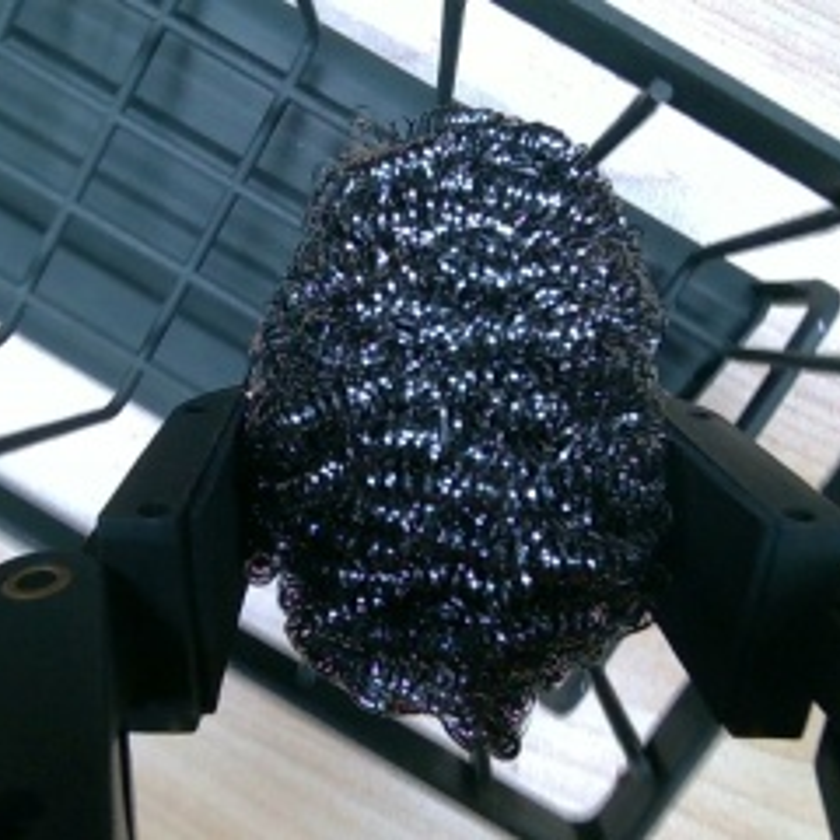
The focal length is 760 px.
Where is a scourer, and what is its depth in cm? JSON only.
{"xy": [453, 411], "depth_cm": 7.1}
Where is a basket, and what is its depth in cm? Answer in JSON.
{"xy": [36, 162], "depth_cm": 16.6}
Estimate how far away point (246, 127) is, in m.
0.157
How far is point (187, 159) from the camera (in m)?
0.159
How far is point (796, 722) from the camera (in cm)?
7.7
